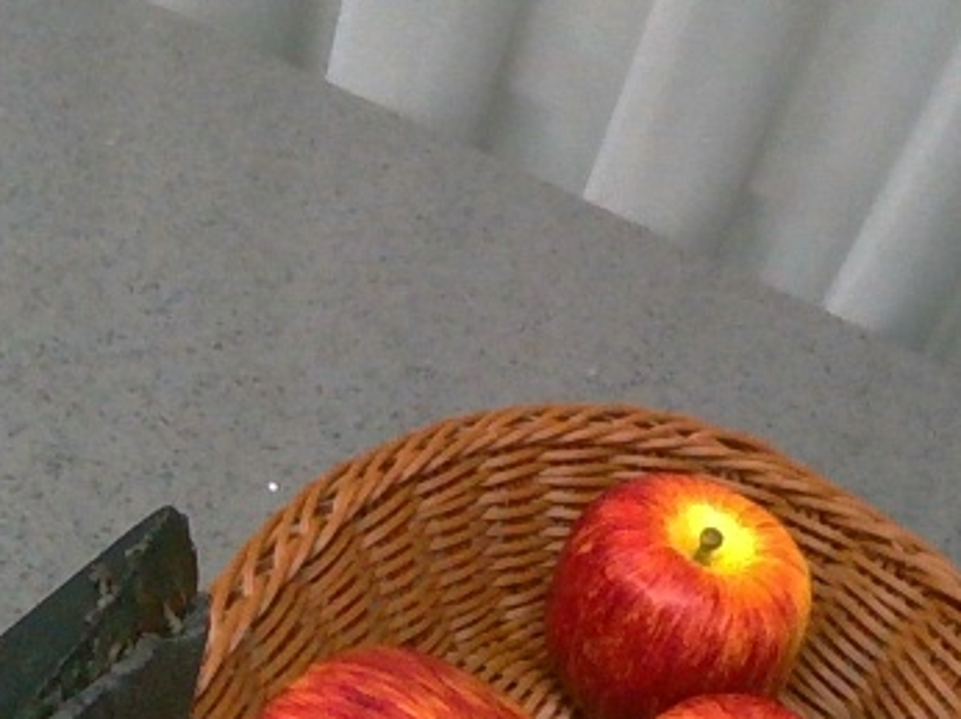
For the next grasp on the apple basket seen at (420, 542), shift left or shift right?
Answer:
Left.
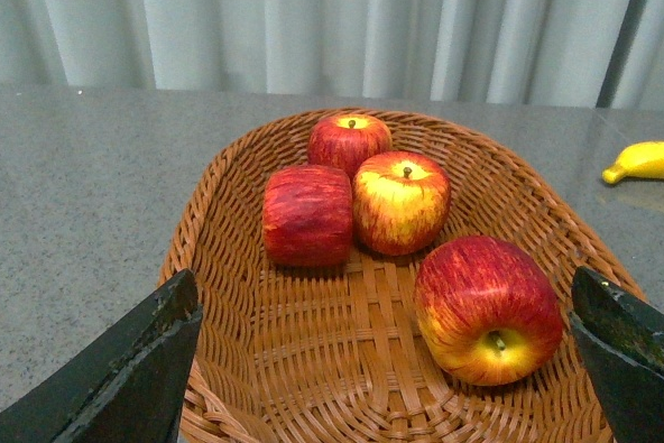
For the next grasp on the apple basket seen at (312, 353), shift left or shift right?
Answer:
Left.
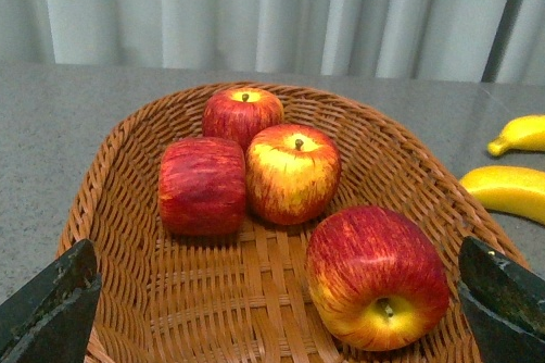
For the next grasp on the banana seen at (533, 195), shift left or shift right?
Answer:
Right.
